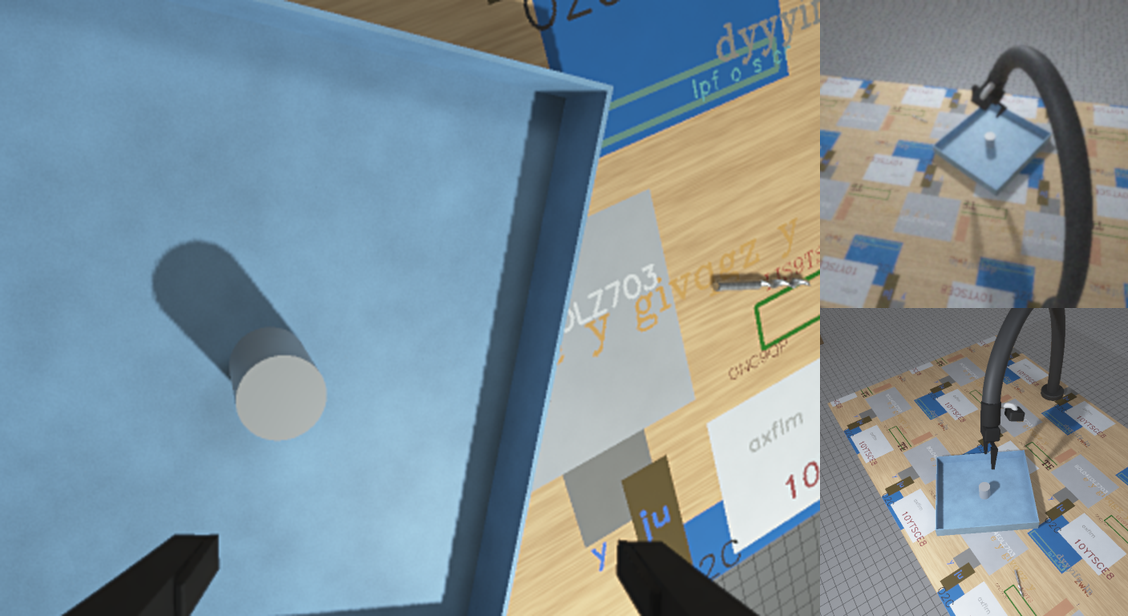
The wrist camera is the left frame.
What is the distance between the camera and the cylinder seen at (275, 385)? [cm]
24.1
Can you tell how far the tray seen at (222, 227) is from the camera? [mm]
265
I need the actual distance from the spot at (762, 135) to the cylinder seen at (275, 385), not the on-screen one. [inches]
11.8
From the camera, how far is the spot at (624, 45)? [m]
0.311
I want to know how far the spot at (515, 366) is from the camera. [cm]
32.6
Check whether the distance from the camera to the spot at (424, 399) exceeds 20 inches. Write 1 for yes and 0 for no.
0
